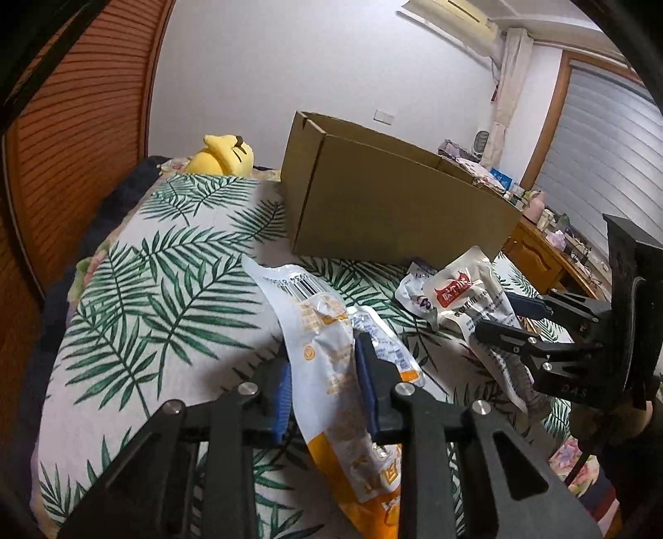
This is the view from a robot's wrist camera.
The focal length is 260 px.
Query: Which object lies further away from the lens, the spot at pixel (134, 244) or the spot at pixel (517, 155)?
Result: The spot at pixel (517, 155).
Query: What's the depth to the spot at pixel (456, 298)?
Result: ~7.4 in.
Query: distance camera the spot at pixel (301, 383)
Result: ~4.3 in.
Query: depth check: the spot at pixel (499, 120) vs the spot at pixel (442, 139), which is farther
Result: The spot at pixel (442, 139).
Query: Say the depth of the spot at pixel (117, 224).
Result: ~19.4 in.
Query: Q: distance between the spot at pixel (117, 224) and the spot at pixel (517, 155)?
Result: ~98.9 in.
